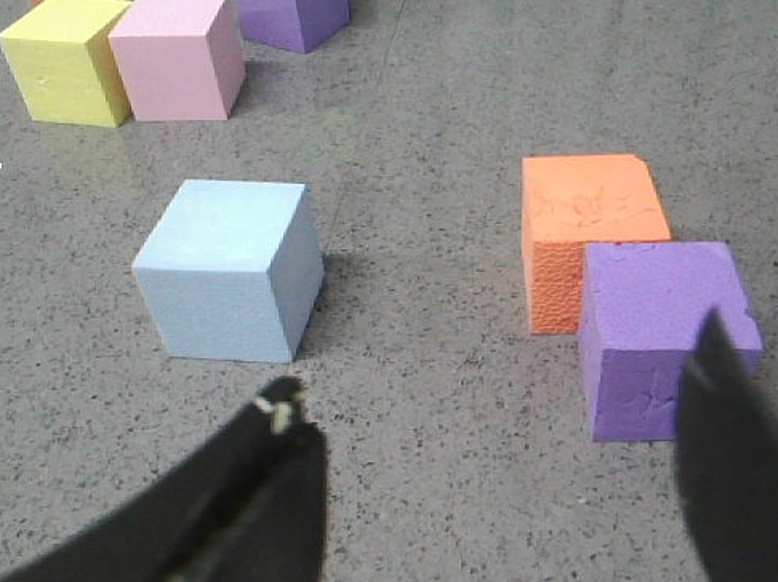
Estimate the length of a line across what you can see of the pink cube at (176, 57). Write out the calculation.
True span ≈ 8.3 cm
Opposite edges: (116, 59), (243, 55)
Span in the image = √((243 - 116)² + (59 - 55)²) = 127 px
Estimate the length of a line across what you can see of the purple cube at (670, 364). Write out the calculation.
True span ≈ 8.0 cm
Opposite edges: (667, 242), (672, 437)
Span in the image = √((672 - 667)² + (437 - 242)²) = 195 px
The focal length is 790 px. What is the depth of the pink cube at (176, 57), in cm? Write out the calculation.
Depth = focal length × true span / span in the image = 790 × 8.3 / 127 = 51.6 cm
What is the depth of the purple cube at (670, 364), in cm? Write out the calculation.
Depth = focal length × true span / span in the image = 790 × 8.0 / 195 = 32.4 cm
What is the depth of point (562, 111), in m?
0.528
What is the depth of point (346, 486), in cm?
31.6
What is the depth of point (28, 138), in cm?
51.1
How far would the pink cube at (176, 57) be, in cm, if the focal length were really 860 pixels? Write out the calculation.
Depth = focal length × true span / span in the image = 860 × 8.3 / 127 = 56.2 cm
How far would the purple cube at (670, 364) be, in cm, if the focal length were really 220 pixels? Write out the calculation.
Depth = focal length × true span / span in the image = 220 × 8.0 / 195 = 9.0 cm
